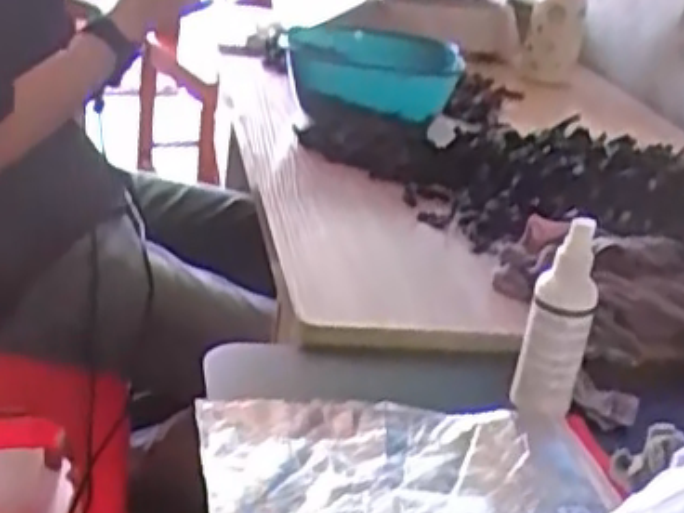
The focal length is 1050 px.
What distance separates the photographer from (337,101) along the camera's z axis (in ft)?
3.70

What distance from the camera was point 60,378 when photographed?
1169mm

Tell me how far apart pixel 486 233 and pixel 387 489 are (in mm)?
419

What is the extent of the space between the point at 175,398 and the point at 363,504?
32.57 inches

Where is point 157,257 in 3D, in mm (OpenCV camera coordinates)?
(-207, 1, 1169)

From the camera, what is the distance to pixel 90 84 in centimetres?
128.7

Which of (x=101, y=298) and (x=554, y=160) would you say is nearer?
(x=554, y=160)

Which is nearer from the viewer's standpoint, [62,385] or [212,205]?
[62,385]

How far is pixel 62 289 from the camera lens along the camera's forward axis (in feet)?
4.00

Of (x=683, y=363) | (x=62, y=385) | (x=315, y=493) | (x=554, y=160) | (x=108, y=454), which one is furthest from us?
(x=108, y=454)

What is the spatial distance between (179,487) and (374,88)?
0.61m

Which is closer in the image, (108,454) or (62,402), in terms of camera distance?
(62,402)

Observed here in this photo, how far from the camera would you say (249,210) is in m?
1.49

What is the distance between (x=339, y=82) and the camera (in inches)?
44.52

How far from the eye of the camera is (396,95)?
1.18 metres

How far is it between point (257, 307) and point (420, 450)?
589 millimetres

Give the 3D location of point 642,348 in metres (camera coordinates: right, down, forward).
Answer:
(0.222, 0.068, 0.790)

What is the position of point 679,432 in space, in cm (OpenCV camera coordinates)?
(19.1, 10.0, 60.6)

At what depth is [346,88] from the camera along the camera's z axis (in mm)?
1141

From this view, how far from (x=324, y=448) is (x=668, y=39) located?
1.14 m

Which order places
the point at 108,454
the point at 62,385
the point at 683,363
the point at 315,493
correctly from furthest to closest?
the point at 108,454
the point at 62,385
the point at 683,363
the point at 315,493

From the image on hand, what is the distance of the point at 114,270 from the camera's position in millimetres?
1171

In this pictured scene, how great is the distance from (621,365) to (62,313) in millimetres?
718
